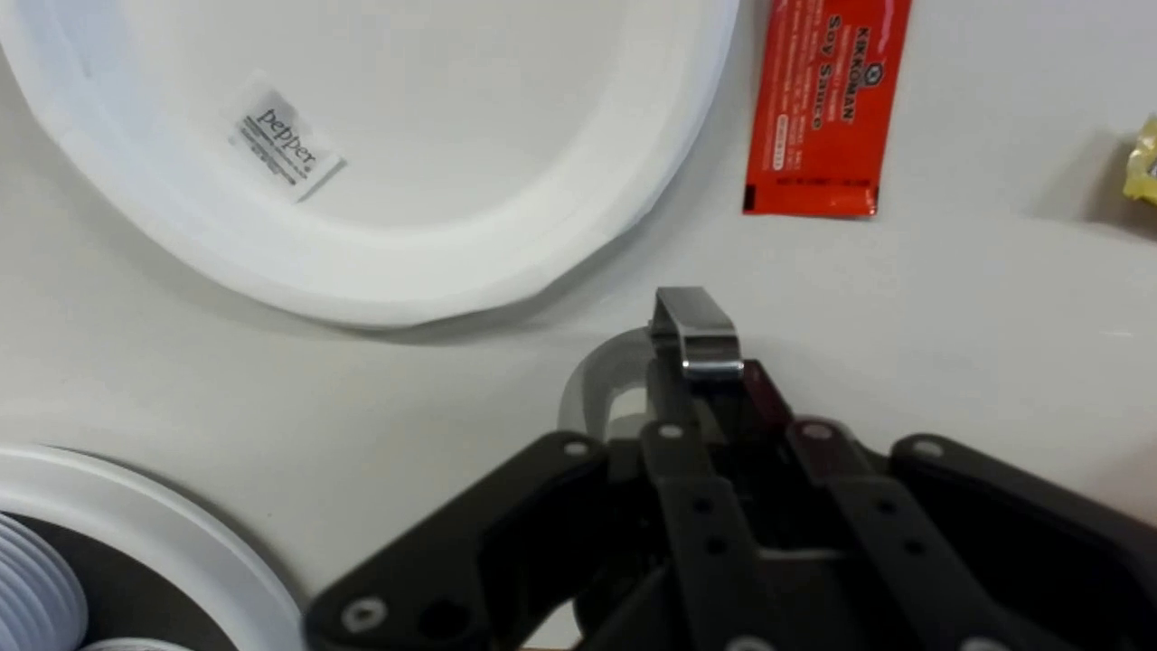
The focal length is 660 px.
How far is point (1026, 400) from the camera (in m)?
0.273
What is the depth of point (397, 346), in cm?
25.8
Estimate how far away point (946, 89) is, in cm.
22.8
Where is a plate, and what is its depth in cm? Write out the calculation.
Pixel: (503, 111)
Edge pixels: (75, 163), (680, 163)
Size in the image = 680 − 75 = 605 px
Real size ≈ 19.4 cm
Distance = focal length × real size / size in the image = 660 × 19.4 / 605 = 21.2 cm
